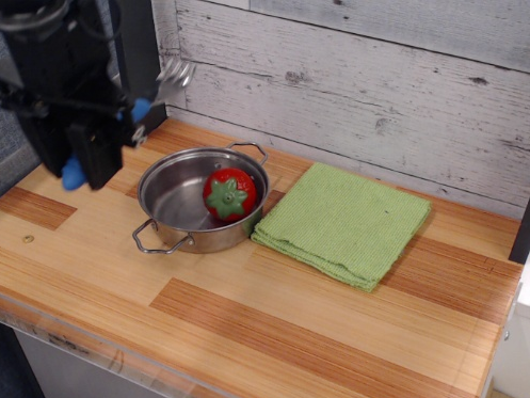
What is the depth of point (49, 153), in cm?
39.4
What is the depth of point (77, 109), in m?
0.374
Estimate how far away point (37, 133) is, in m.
0.380
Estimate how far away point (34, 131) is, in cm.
37.9
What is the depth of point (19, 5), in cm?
31.6
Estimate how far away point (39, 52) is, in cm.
33.0
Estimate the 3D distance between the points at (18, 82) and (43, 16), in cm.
5.7
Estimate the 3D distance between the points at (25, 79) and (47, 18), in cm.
4.8
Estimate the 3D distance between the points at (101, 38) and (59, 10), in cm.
4.2
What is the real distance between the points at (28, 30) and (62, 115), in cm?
6.2
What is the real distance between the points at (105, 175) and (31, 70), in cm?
7.5
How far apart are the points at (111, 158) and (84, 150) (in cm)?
2.9
